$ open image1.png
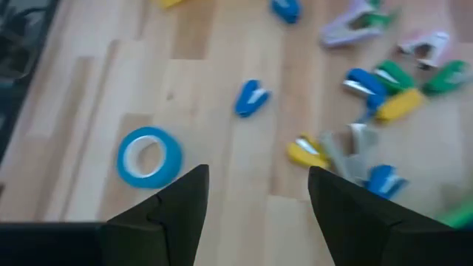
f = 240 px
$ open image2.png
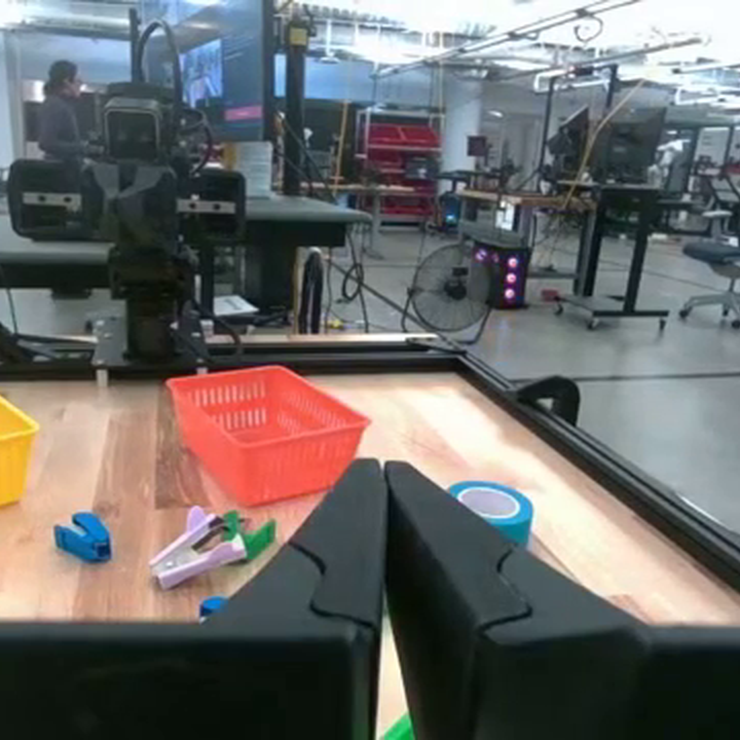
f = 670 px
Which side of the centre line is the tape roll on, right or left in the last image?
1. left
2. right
2.
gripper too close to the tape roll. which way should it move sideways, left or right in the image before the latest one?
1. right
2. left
1.
